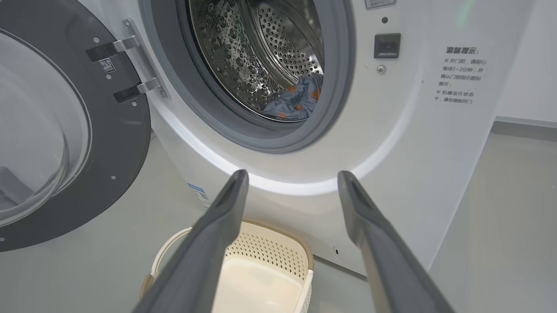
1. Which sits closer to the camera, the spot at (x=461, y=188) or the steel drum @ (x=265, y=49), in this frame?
the spot at (x=461, y=188)
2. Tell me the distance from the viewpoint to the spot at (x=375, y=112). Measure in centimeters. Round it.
about 23 cm
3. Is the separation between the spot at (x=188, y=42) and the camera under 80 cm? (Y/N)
Y
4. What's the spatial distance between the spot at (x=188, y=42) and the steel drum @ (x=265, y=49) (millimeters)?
about 298 mm
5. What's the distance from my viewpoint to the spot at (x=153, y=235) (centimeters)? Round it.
about 63 cm
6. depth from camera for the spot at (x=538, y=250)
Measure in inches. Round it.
about 17 in
